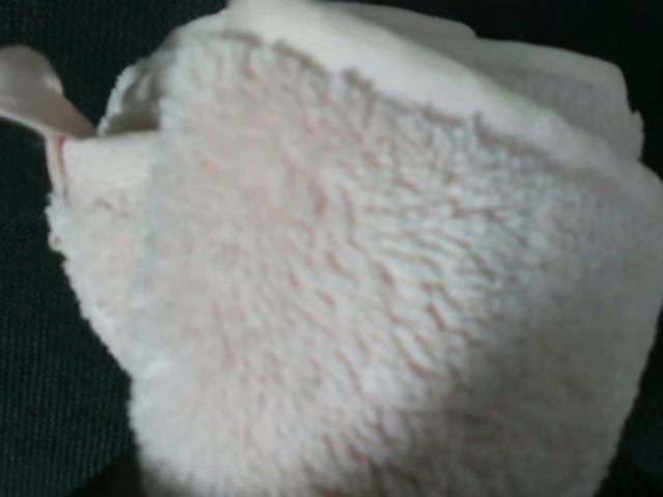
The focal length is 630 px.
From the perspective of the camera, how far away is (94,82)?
147 millimetres

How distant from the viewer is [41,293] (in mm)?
159

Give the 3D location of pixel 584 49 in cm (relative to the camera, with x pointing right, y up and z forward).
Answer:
(5.7, 4.4, 14.2)

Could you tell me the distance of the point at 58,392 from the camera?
16.5 cm

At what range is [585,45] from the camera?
14.2cm

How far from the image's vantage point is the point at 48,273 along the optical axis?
157mm

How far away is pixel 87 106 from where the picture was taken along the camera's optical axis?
0.486ft

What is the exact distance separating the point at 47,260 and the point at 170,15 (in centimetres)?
6.6

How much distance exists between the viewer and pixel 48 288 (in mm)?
158

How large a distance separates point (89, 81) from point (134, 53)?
13 mm

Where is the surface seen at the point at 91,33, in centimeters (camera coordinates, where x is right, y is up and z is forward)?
(-5.4, 4.8, 14.5)

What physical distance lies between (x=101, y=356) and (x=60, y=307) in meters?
0.02

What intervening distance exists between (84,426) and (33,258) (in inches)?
1.82

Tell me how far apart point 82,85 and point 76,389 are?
0.252 feet

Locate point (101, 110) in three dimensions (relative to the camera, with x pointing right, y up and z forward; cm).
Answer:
(-5.4, 3.2, 14.8)

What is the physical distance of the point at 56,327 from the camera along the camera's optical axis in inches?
6.32

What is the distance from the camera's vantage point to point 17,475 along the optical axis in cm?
16.9
